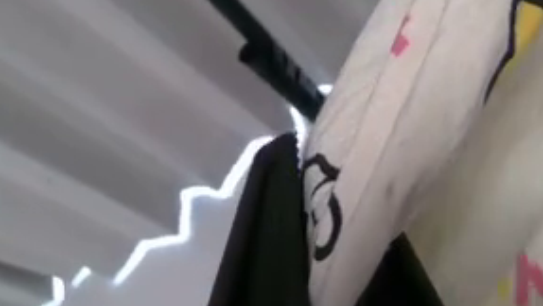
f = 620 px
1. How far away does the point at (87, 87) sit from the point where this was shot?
Around 1218 mm.
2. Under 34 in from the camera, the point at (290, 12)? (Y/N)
N.
